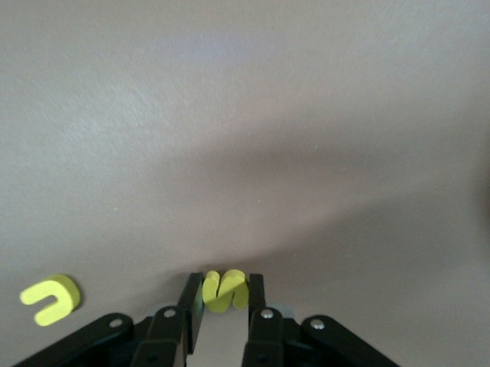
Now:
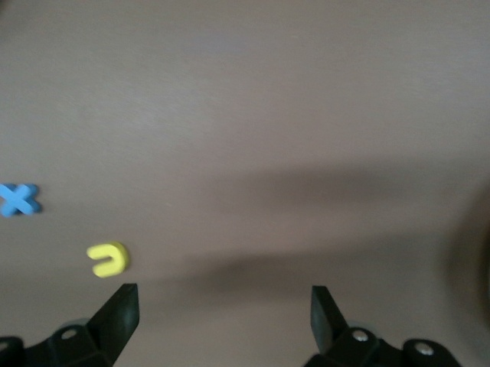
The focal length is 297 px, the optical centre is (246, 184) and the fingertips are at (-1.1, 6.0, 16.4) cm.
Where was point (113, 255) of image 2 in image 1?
[57, 293]
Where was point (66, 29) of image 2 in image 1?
out of view
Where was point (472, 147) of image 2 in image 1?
out of view
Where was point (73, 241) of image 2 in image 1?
[2, 288]
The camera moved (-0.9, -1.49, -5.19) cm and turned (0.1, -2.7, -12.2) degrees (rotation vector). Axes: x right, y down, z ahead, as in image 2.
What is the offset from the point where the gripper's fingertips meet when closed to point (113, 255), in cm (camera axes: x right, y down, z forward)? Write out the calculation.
Same point in image 1: (57, 293)
Lens distortion: small
Without the rotation = (57, 293) rotated by (-0.1, 2.7, 12.2) degrees = (58, 251)
Shift in x = 58 - 113 = -55 px
Pixels from centre = 58 - 246 = -188 px
Depth = (focal length × move right - pixels from centre × move ahead) / shift = (297 × (-0.9) - (-188) × (-5.19)) / (-55) = (-267.3 - 975.72) / (-55) = -1243.02 / (-55) = 22.6 cm
Right of the camera = (x - centre x) × depth / focal length = (113 - 246) × 22.6 / 297 = -10.1 cm
Down from the camera = (y - centre y) × depth / focal length = (255 - 184) × 22.6 / 297 = 5.4 cm
Offset = (right, down, depth) - fingertips = (-10.1, 5.4, 22.6) - (-1.1, 6.0, 16.4) = (-9.0, -0.6, 6.2) cm
Between the fingers? no
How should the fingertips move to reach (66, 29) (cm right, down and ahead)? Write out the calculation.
Same point in image 1: out of view, so can't triangulate
Depth by eye ≈ 20.5 cm
Right of the camera ≈ -12.6 cm
Down from the camera ≈ -10.9 cm
Offset = (right, down, depth) - fingertips = (-12.6, -10.9, 20.5) - (-1.1, 6.0, 16.4) = (-11.5, -16.9, 4.1) cm
Between the fingers? no
